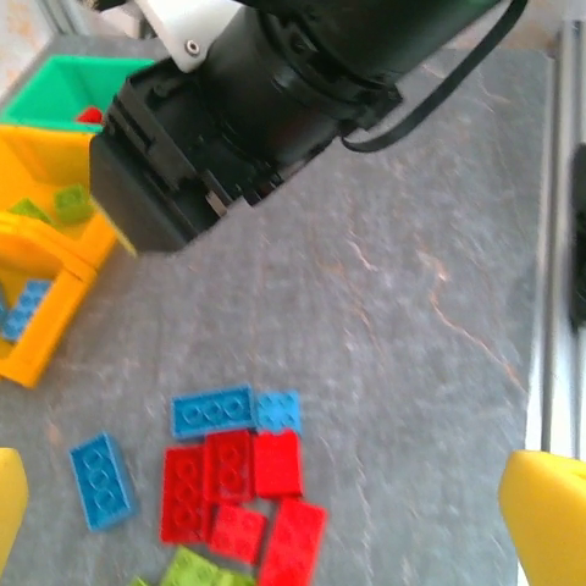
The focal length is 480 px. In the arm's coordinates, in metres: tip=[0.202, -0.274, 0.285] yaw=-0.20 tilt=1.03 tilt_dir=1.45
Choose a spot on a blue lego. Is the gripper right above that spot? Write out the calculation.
Blue lego: at (108, 497)
Spot straight below the gripper: (319, 564)
Gap right in the picture ≈ -0.150 m
Gap up in the picture ≈ 0.043 m
Picture right, in the arm's axes = (cos(yaw), sin(yaw)) = (cos(-0.20), sin(-0.20)) = (0.980, -0.199)
Picture up, in the arm's axes = (-sin(yaw), cos(yaw)) = (0.199, 0.980)
Move = gap right × picture right + gap up × picture up = -0.150 × (0.980, -0.199) + 0.043 × (0.199, 0.980) = (-0.138, 0.072) m
New position = tip + move = (0.202, -0.274) + (-0.138, 0.072) = (0.064, -0.202) m
Distance to move = √((-0.138)² + 0.072²) = 0.156 m
Lined up (within 0.02 m)? 0.156 ≥ 0.02, so no
